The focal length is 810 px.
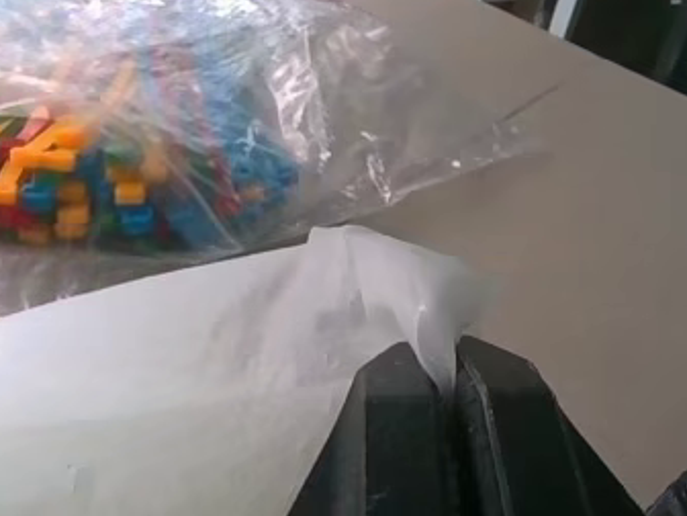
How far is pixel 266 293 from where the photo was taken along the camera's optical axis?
0.115 meters

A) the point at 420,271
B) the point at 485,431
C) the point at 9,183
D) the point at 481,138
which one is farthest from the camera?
the point at 481,138

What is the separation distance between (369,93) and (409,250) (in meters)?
0.319

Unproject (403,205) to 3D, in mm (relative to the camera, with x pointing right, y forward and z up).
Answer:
(27, 365, 23)

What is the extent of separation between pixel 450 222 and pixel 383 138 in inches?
2.30

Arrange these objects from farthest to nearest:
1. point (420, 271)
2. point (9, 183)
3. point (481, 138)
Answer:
point (481, 138) > point (9, 183) > point (420, 271)

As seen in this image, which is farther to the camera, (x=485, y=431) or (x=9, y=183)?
(x=9, y=183)

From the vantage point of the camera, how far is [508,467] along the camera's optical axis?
0.067m

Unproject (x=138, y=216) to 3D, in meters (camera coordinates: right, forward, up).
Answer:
(-0.072, 0.288, 0.014)

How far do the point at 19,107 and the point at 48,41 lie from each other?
1.55 inches

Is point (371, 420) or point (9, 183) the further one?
point (9, 183)

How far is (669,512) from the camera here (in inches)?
6.36

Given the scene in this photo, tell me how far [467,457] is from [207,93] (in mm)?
296

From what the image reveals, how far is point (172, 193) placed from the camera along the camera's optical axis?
0.290 metres

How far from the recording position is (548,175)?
425 mm

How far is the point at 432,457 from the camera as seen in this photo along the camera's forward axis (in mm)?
68

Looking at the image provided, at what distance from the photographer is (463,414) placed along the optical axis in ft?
0.259

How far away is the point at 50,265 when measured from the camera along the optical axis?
0.901 feet

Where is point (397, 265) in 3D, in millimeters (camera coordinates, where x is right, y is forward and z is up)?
(7, 105, -1)

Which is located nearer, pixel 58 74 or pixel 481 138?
pixel 58 74

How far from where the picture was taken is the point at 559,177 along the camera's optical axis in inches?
16.77

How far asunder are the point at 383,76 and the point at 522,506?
15.29 inches

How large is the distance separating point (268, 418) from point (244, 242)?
7.69 inches
